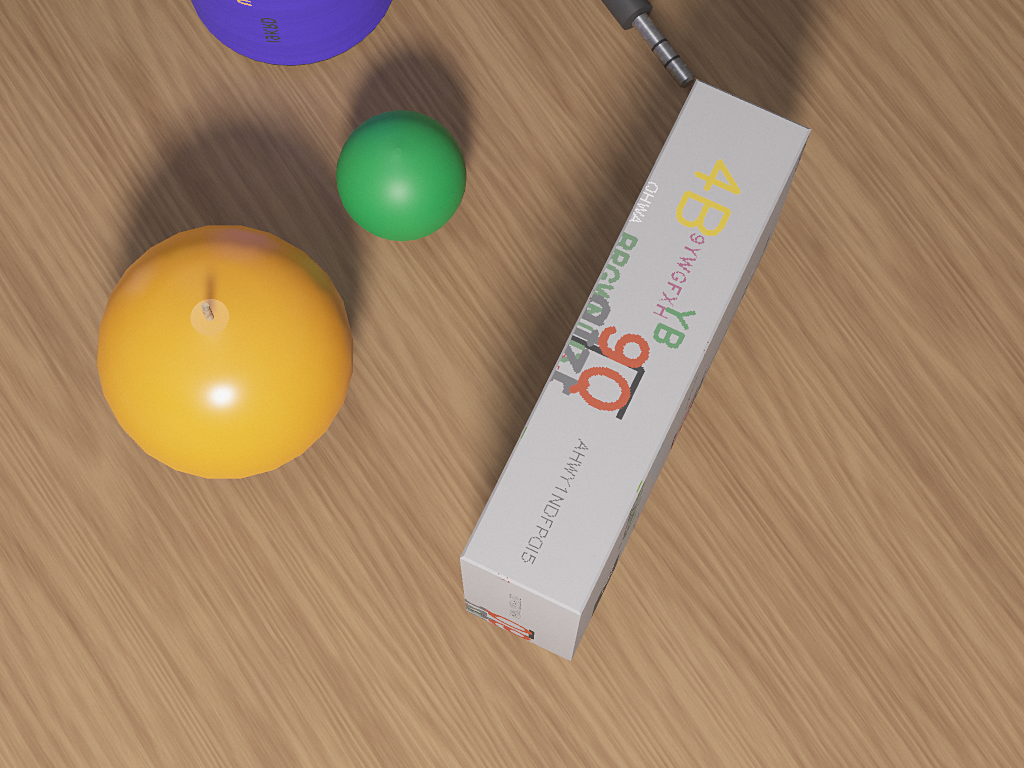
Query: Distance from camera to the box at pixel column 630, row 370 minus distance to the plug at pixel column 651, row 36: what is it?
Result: Around -11.8 centimeters.
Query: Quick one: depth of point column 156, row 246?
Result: Around 62.9 centimeters.
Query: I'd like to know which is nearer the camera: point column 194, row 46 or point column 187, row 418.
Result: Point column 187, row 418.
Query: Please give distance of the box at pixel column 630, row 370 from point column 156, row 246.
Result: Around 15.6 centimeters.
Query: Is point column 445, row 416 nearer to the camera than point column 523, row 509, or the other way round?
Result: Point column 523, row 509.
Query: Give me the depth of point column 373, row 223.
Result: Around 66.0 centimeters.
